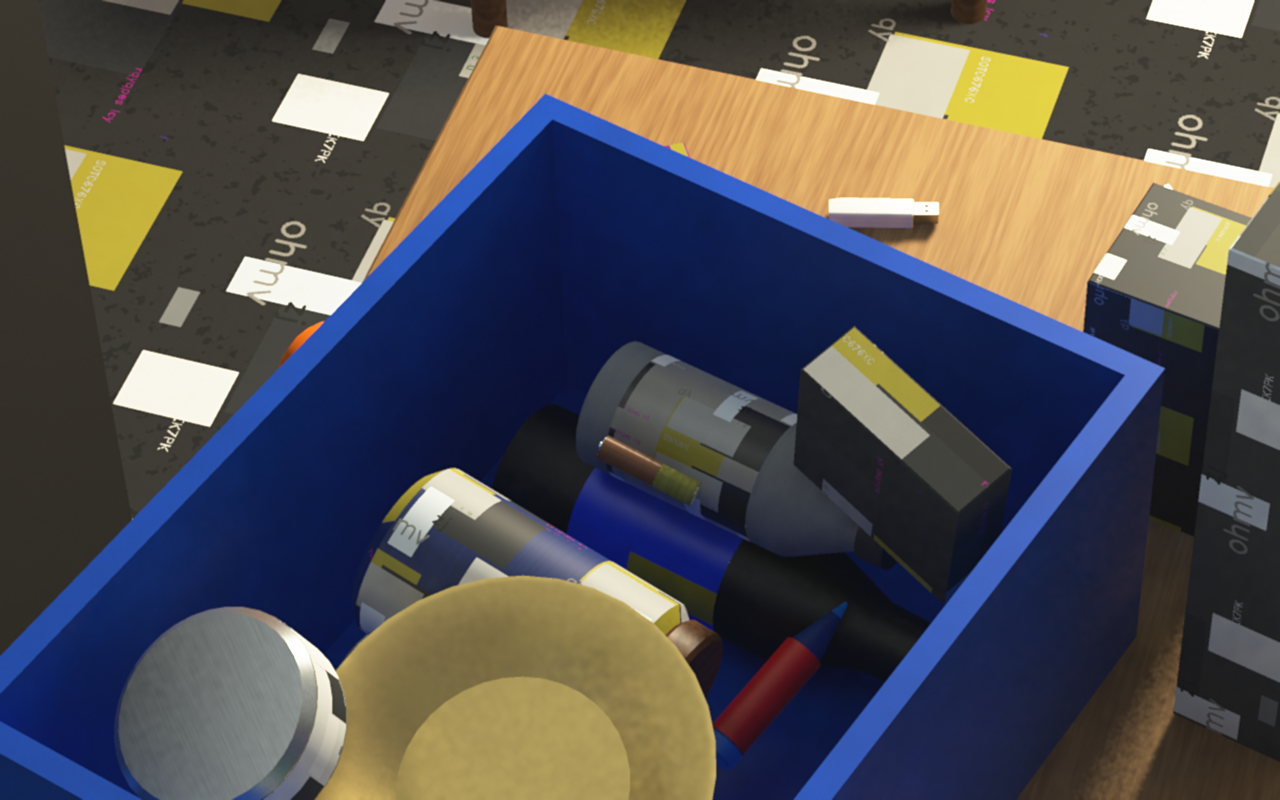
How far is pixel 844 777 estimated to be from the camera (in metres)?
1.471

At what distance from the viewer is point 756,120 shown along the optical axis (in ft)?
6.400

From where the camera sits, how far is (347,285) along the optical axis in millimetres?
3004

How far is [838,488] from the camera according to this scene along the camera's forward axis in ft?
5.317

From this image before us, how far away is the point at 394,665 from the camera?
1548 millimetres

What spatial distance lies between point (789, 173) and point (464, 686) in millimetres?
456

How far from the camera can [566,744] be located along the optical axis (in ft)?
5.030

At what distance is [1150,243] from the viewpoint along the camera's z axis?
5.582 feet

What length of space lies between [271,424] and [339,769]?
153 mm

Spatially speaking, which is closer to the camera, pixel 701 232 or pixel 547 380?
pixel 701 232

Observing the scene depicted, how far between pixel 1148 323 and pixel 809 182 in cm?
27.9

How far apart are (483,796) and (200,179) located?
1.612 metres

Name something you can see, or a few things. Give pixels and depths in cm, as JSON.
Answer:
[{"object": "box", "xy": [899, 463], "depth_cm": 155.6}, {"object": "plug", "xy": [882, 212], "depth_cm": 189.2}]

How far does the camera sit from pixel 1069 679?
1668mm

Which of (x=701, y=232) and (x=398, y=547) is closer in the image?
(x=398, y=547)

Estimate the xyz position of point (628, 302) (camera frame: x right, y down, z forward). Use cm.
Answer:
(-0.5, -4.3, 176.4)

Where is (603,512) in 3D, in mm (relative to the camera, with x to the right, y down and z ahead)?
(-16, 48, 1711)

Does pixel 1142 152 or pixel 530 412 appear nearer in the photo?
pixel 530 412
